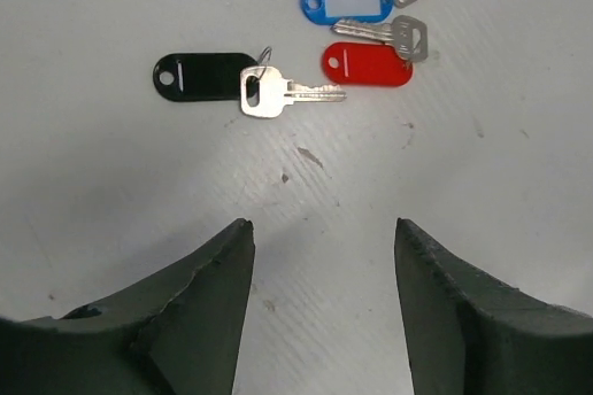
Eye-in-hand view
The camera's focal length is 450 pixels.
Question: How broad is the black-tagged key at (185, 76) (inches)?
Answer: 0.9

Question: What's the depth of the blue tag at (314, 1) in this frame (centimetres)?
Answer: 22.2

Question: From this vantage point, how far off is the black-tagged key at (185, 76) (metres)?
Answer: 0.203

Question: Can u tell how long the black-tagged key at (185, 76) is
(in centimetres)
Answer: 3.8

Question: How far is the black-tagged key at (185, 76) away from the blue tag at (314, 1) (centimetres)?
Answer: 7.3

